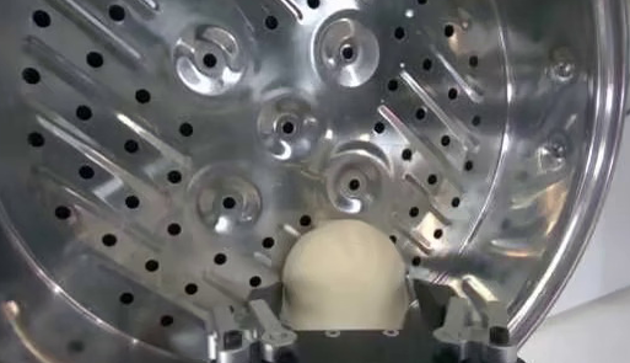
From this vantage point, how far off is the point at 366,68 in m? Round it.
About 0.23 metres
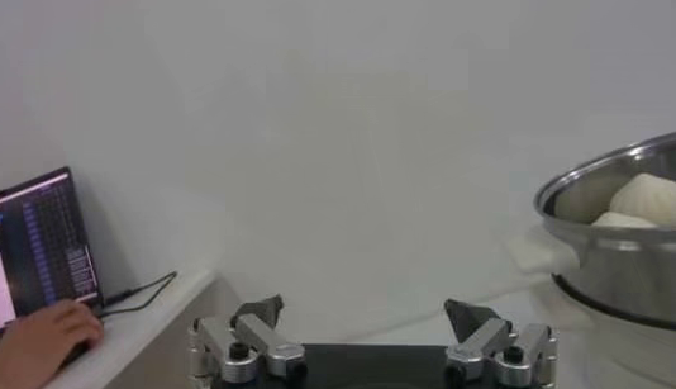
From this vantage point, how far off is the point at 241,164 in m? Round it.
About 0.70 metres
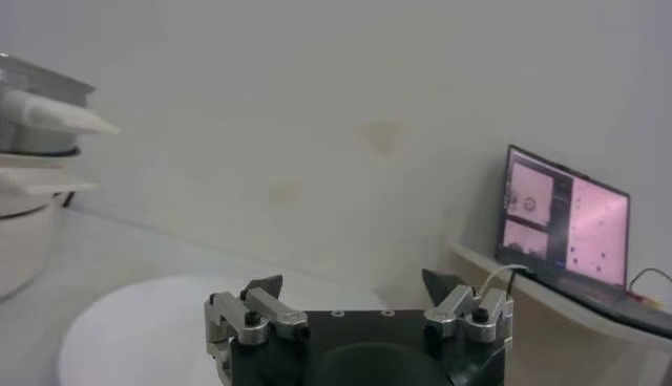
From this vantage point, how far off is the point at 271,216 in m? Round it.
About 0.69 metres
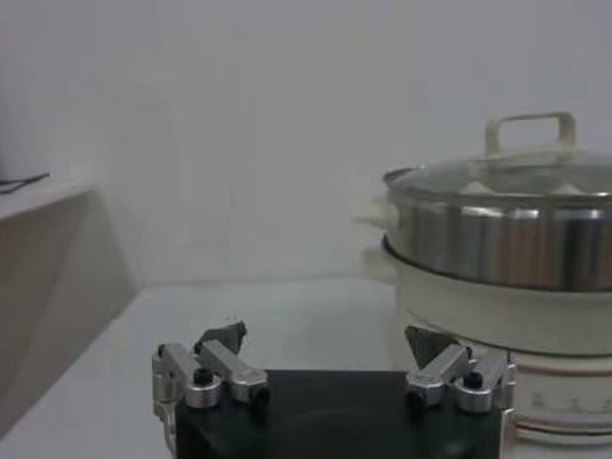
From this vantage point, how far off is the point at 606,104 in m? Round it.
About 0.69 metres
